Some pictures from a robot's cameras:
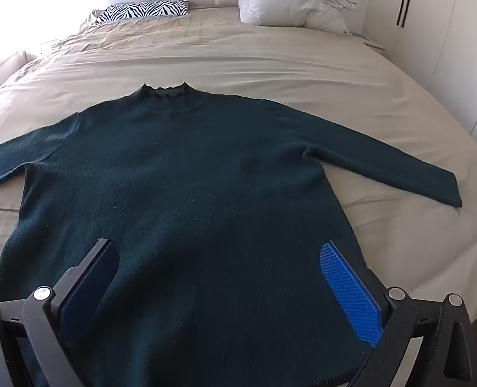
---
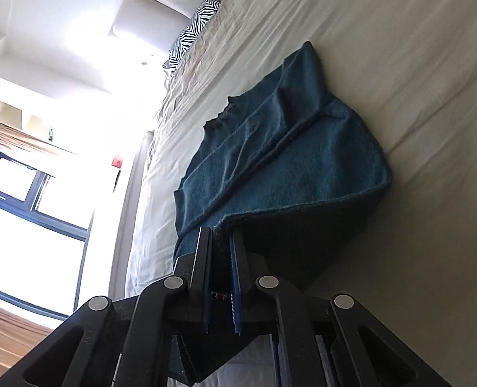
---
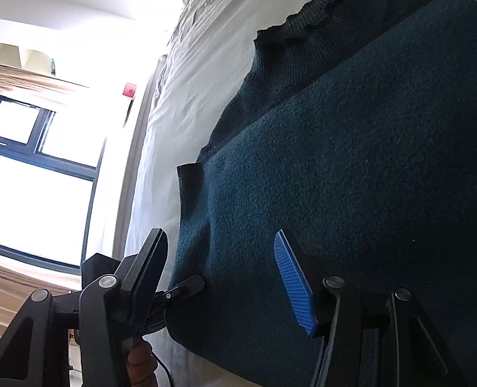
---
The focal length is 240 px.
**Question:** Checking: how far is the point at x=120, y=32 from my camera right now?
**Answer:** 1.639 m

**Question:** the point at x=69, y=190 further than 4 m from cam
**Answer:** No

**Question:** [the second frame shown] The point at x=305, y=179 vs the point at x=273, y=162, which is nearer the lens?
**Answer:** The point at x=305, y=179

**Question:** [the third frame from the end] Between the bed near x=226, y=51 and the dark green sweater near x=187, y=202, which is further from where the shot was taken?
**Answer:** The bed

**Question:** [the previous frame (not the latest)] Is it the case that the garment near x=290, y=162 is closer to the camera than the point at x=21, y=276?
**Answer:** Yes

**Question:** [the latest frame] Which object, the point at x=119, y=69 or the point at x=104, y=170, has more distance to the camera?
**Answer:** The point at x=104, y=170

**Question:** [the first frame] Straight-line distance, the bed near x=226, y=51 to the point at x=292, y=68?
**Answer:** 0.228 m

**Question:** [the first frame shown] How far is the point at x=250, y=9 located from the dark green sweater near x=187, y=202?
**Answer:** 1.234 m

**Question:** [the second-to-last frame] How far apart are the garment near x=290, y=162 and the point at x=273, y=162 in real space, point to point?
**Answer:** 0.040 m

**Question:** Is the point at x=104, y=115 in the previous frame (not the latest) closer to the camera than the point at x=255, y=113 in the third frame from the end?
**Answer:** No

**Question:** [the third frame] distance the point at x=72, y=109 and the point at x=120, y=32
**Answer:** 1.007 m

